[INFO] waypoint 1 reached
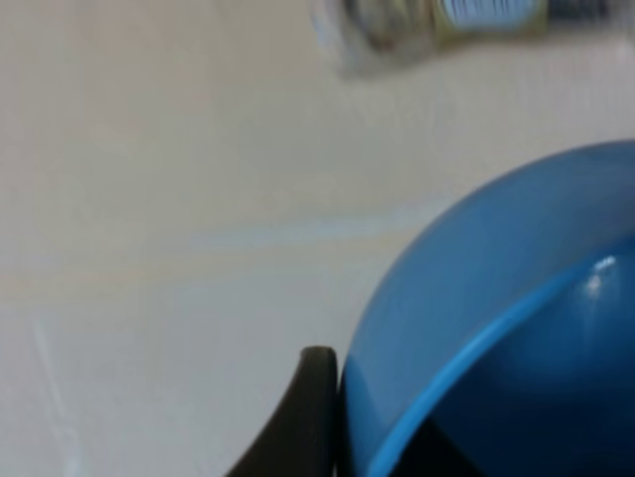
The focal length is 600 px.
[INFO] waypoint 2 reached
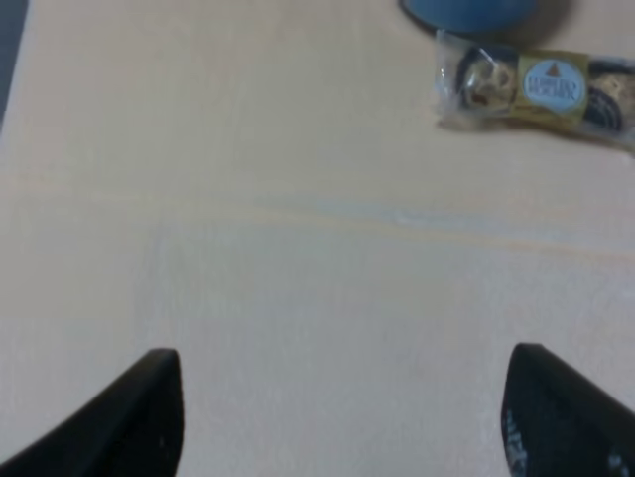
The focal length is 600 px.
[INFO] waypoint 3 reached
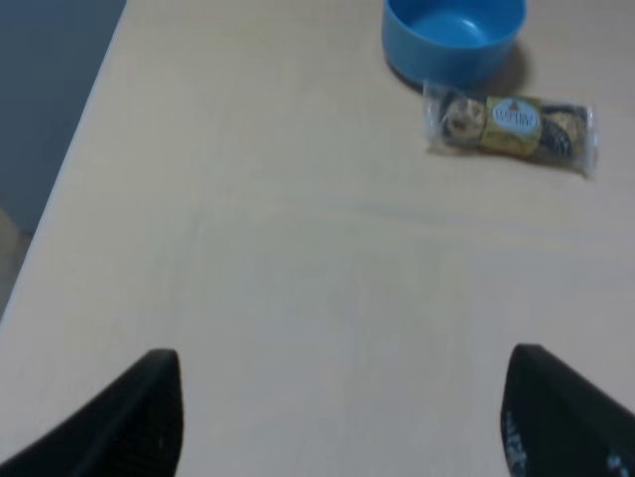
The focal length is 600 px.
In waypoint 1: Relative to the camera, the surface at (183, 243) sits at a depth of 222 mm.
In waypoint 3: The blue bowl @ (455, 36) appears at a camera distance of 525 mm.
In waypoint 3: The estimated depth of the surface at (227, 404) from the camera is 341 mm.
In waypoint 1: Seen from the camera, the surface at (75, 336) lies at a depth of 227 mm.
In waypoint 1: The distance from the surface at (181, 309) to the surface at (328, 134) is 84 mm.
